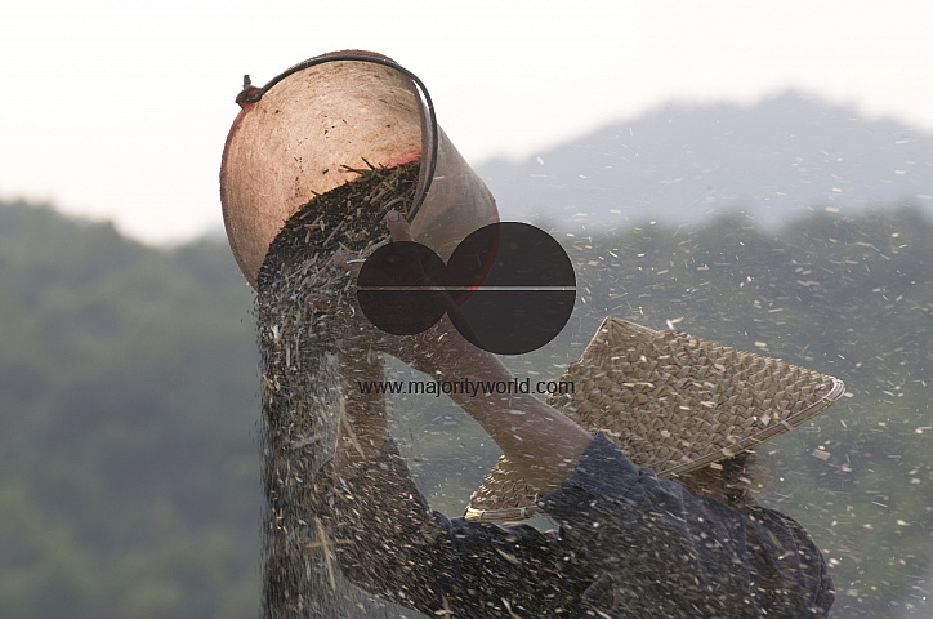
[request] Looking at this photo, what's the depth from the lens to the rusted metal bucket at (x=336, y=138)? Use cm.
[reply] The rusted metal bucket at (x=336, y=138) sits about 120.0 centimetres away.
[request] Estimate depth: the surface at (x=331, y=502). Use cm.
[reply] Close to 100.9 centimetres.
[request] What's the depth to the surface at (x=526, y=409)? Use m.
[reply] That's 0.869 metres.
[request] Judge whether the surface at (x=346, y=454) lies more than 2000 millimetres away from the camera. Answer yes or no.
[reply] no
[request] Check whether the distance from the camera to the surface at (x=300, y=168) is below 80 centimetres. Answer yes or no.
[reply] no
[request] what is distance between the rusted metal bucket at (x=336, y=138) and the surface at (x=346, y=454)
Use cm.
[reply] 37.4 centimetres or so.
